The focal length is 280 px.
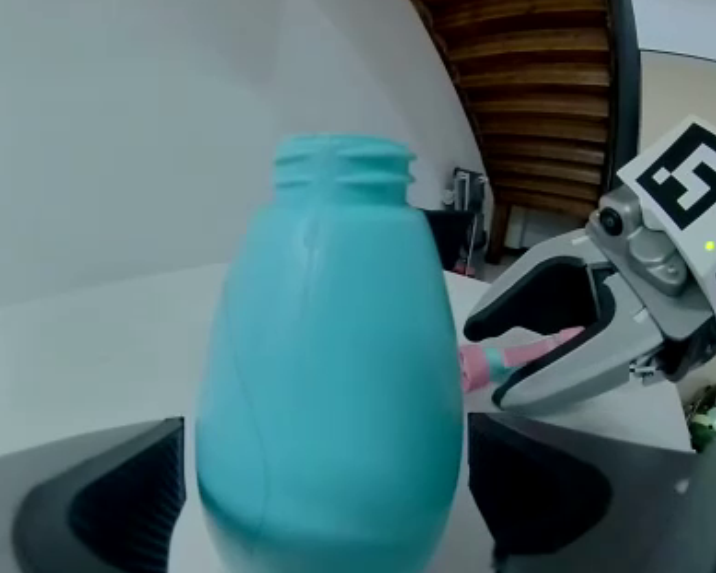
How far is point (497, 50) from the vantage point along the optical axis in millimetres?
1474

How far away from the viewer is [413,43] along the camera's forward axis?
58.51 inches

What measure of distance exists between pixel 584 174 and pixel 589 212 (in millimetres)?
569

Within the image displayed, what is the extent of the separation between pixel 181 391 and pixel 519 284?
0.253 metres

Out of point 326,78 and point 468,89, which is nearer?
point 326,78

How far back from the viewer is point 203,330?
250 mm

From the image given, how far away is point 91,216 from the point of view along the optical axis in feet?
2.203

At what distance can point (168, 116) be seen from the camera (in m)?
0.753

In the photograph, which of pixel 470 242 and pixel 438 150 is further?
pixel 438 150

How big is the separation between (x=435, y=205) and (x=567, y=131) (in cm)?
134.5

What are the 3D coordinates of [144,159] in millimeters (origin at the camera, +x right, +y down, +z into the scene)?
(-726, -443, 744)

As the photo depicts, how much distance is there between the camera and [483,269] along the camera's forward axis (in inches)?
110.05

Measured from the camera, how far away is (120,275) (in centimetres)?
79.9

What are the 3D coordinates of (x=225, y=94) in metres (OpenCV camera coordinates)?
(-0.496, -0.741, 0.867)

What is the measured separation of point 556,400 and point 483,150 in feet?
10.231

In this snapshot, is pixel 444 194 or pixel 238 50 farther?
pixel 444 194

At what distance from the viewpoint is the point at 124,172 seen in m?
0.709

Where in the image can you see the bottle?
[326, 411]
